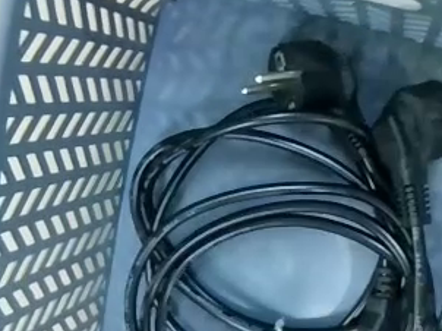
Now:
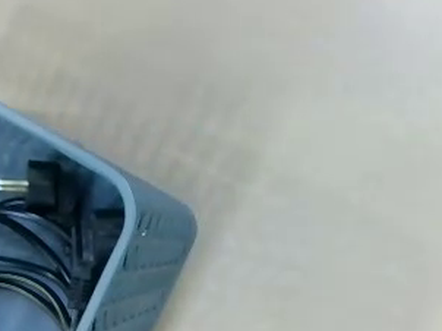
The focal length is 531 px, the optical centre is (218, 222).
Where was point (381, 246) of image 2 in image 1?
out of view
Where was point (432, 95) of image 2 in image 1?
out of view
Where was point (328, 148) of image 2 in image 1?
out of view
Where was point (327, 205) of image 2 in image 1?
out of view
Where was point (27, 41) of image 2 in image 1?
out of view
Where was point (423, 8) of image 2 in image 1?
out of view
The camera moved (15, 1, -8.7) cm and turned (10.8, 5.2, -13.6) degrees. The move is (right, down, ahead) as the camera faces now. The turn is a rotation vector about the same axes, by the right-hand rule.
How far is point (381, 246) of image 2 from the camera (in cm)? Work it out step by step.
Match in image 1: out of view, so can't triangulate
Depth: about 32.1 cm
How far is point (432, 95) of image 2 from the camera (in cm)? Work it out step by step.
Match in image 1: out of view, so can't triangulate
Depth: about 31.4 cm
